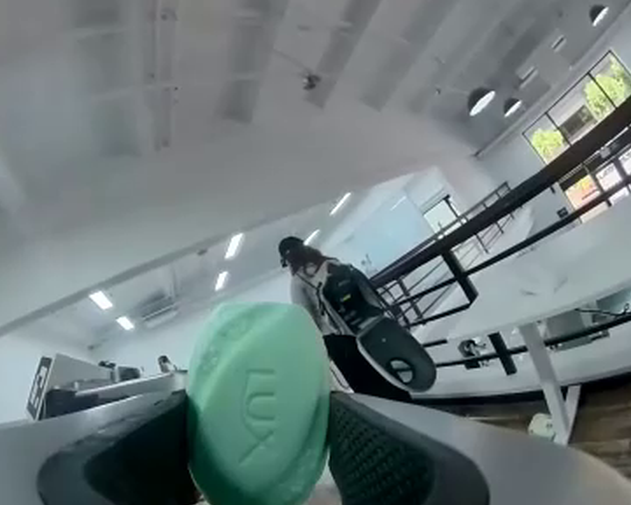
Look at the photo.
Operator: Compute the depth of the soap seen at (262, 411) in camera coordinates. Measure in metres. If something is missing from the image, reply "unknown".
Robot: 0.07
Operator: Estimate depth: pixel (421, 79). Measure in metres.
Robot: 5.00
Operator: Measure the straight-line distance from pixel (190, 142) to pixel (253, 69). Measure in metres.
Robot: 1.18
